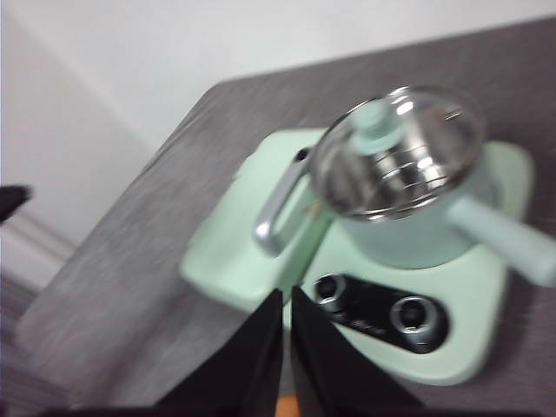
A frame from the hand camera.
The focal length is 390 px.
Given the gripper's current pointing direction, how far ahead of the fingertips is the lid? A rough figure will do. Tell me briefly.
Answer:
The remaining forward travel before the fingers are even with the lid is 25 cm.
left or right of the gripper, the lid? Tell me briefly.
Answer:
The lateral correction needed for the lid is to the right.
